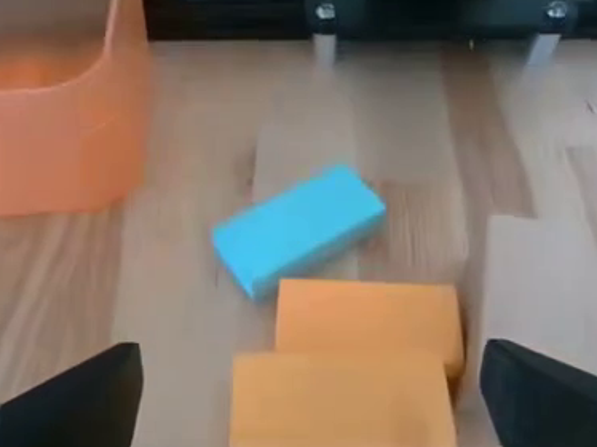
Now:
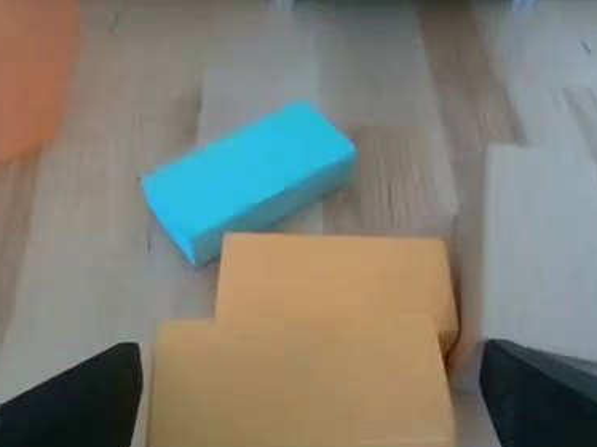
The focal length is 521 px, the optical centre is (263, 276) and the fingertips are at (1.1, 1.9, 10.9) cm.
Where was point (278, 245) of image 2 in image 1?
[322, 288]
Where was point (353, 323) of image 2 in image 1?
[380, 356]
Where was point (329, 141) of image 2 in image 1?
[363, 201]
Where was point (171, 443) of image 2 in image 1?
[243, 441]
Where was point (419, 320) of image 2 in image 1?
[428, 353]
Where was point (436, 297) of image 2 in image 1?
[446, 333]
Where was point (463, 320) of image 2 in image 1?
[468, 351]
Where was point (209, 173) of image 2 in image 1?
[267, 226]
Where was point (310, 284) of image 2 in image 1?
[347, 322]
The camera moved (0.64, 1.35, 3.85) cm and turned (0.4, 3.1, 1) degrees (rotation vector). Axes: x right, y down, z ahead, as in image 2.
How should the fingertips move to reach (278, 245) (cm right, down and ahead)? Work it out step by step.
Same point in image 1: (322, 288)
Lens distortion: small
Without the rotation = (322, 288) rotated by (-0.4, -3.1, -1) degrees = (294, 291)
Shift in y = 291 − 245 = 46 px
Pixels from centre = 291 − 276 = 15 px
Depth = (focal length × move down − pixels from centre × move ahead) ÷ shift = (521 × 1.35 − 15 × 3.85) ÷ 46 = (703.35 − 57.75) ÷ 46 = 645.6 ÷ 46 = 14.0 cm
Right of the camera = (x − centre x) × depth ÷ focal length = (278 − 263) × 14.0 ÷ 521 = 0.4 cm
Down from the camera = (y − centre y) × depth ÷ focal length = (245 − 276) × 14.0 ÷ 521 = -0.8 cm
From the fingertips = (right, down, depth) − fingertips = (0.4, -0.8, 14.0) − (1.1, 1.9, 10.9) = (-0.7, -2.7, 3.1) cm
If I closed now, would that point be between the fingertips? no
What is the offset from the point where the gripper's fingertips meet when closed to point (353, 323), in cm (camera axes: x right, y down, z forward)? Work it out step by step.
Same point in image 1: (380, 356)
Lens distortion: small
Without the rotation = (380, 356) rotated by (-0.4, -3.1, -1) degrees = (352, 357)
Shift in y = 357 − 323 = 34 px
Pixels from centre = 357 − 276 = 81 px
Depth = (focal length × move down − pixels from centre × move ahead) ÷ shift = (521 × 1.35 − 81 × 3.85) ÷ 34 = (703.35 − 311.85) ÷ 34 = 391.5 ÷ 34 = 11.5 cm
Right of the camera = (x − centre x) × depth ÷ focal length = (353 − 263) × 11.5 ÷ 521 = 2.0 cm
Down from the camera = (y − centre y) × depth ÷ focal length = (323 − 276) × 11.5 ÷ 521 = 1.0 cm
From the fingertips = (right, down, depth) − fingertips = (2.0, 1.0, 11.5) − (1.1, 1.9, 10.9) = (0.9, -0.9, 0.6) cm
If I closed now, would that point be between the fingertips? maybe
